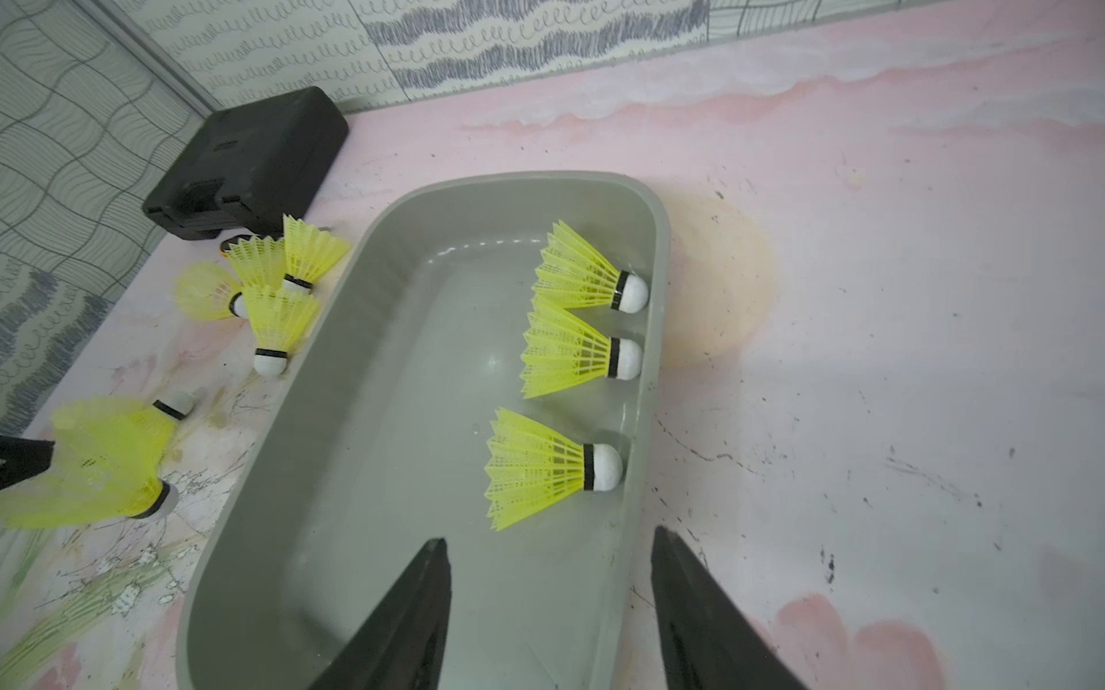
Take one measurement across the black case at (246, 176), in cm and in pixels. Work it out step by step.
Physical span: about 25.2 cm
Opposite edges: (199, 239), (316, 86)
Apparent span = sqrt((316 - 199)^2 + (239 - 86)^2) = 193 px
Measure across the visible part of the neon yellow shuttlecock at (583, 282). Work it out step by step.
Physical span: about 7.1 cm
Opposite edges: (541, 252), (625, 312)
Apparent span = sqrt((625 - 541)^2 + (312 - 252)^2) = 103 px
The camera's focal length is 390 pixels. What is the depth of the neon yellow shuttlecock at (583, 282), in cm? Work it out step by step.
Distance from the camera = focal length * physical span / apparent span = 390 * 7.1 / 103 = 26.9 cm
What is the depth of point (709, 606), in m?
0.069
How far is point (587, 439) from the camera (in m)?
0.256
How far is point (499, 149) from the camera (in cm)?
42.7
